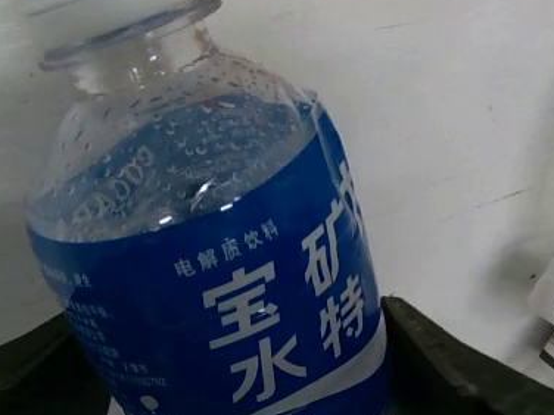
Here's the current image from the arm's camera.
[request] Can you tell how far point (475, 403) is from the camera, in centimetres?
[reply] 8.3 cm.
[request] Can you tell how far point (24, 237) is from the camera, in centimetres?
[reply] 13.5 cm.
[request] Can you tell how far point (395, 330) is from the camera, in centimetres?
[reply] 12.8 cm.
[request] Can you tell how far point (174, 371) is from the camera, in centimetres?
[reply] 9.3 cm.
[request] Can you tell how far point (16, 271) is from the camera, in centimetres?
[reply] 13.7 cm.
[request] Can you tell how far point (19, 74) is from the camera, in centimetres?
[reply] 12.3 cm.
